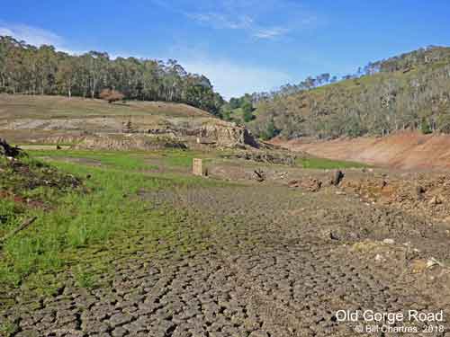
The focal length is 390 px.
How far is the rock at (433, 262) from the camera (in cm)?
642.0
